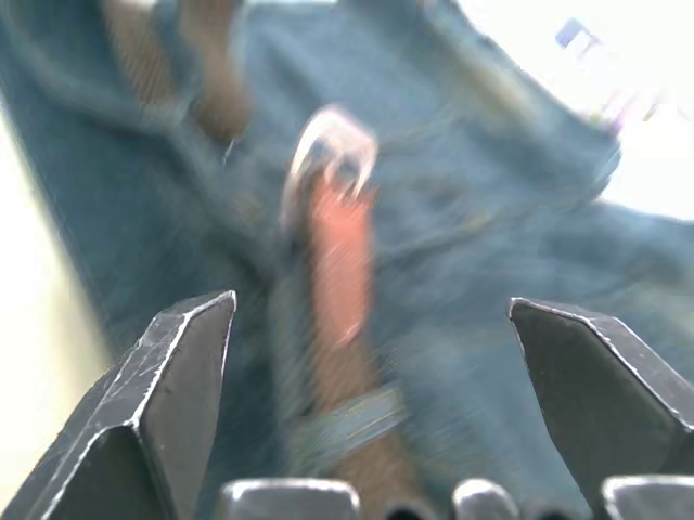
Q1. farther from camera: the point at 73,193 or the point at 466,341?
A1. The point at 466,341

Q2. Is the point at 455,352 nearer the camera than the point at 77,209, or is it the reverse?
A2. The point at 77,209

Q3. Checking: how far is the point at 665,324 from my camera right now?
A3. Approx. 0.262m

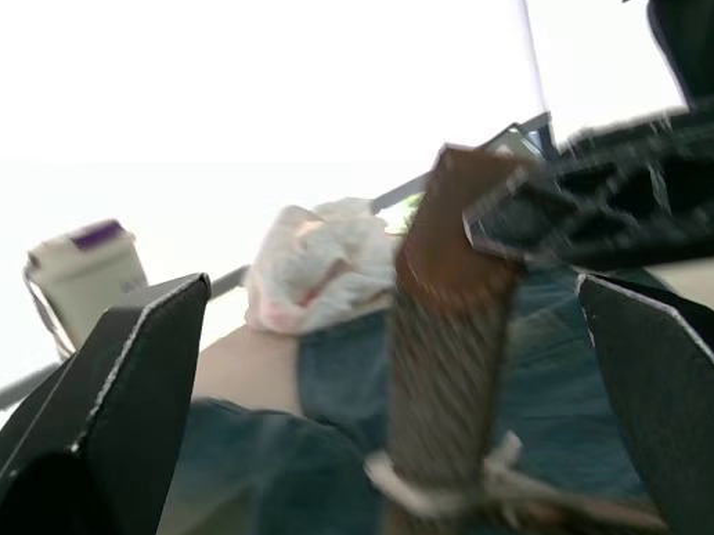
Q4. farther from camera: the point at 194,166 or the point at 4,208?
A4. The point at 194,166

Q5. Is the point at 80,304 nearer the camera than the point at 292,354, or is it the reverse?
A5. The point at 80,304

Q6. Checking: how far is the point at 563,167 from my camera right now?
A6. Approx. 0.105m

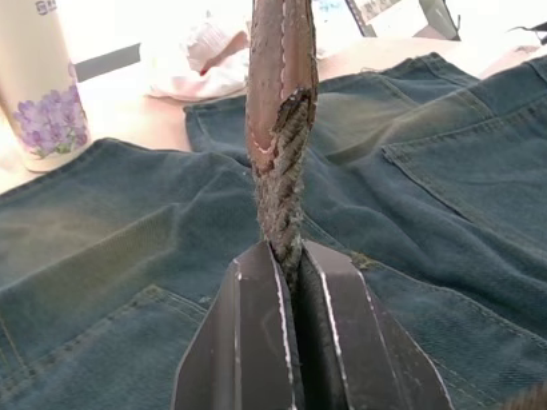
Q7. farther from camera: the point at 18,18 or the point at 270,358?
A7. The point at 18,18

Q8. Is the point at 172,251 nearer the camera than the point at 180,79, or is it the reverse?
A8. The point at 172,251

Q9. Checking: how far is the point at 454,192 from my camera right now?
A9. Approx. 0.328m

